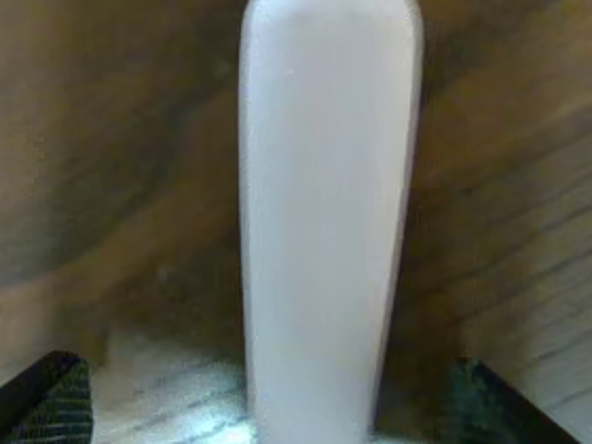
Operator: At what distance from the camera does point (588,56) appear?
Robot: 9 centimetres
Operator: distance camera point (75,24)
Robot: 9 centimetres
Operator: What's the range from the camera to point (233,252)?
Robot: 10 centimetres
